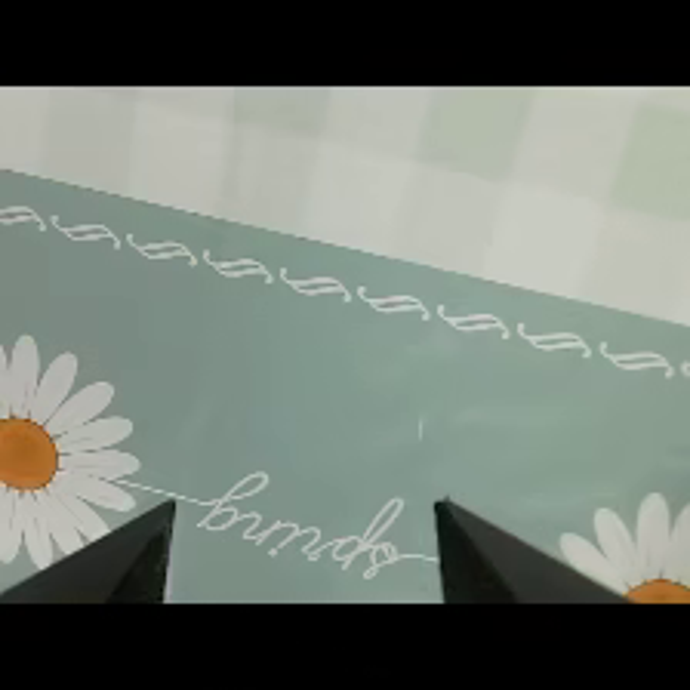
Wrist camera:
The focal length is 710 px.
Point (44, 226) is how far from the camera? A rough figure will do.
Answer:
About 31 centimeters
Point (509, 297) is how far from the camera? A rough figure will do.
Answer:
About 30 centimeters
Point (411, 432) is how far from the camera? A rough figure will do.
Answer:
About 32 centimeters
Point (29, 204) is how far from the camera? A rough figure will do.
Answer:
About 31 centimeters
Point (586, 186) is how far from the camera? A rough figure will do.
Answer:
About 28 centimeters
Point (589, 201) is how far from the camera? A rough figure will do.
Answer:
About 29 centimeters
